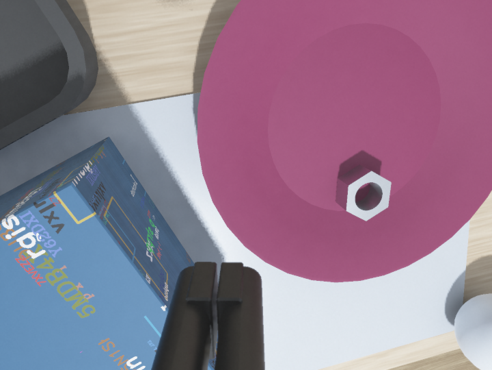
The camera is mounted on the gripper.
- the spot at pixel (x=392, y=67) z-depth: 24 cm
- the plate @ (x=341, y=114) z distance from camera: 25 cm
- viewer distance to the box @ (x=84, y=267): 15 cm
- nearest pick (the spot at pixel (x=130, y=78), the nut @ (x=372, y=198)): The spot at pixel (x=130, y=78)
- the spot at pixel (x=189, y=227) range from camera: 25 cm
